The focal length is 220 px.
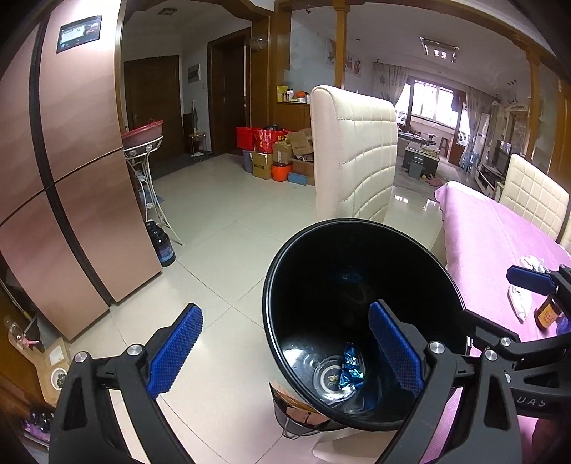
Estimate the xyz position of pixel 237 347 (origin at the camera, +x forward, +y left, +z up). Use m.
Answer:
(0.891, 0.216, -0.468)

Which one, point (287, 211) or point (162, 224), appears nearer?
point (162, 224)

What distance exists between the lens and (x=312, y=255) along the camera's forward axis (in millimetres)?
237

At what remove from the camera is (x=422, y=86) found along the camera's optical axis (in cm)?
359.4

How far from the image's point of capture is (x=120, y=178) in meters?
0.785

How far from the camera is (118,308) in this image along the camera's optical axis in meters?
0.994

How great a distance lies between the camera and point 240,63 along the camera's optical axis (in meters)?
2.511

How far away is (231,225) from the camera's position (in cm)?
168.8

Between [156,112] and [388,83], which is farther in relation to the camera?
[388,83]

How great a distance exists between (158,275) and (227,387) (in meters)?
0.852

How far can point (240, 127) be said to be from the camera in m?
2.498

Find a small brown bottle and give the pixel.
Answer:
(548, 314)

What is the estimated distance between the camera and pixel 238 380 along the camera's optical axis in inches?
30.00

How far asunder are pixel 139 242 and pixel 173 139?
3.063m

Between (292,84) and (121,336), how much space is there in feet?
9.481

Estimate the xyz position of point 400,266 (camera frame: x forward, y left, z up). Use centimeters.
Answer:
(25.2, -14.7, -3.0)

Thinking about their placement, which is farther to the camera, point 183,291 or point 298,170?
point 298,170

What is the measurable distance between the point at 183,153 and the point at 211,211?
234.6 cm
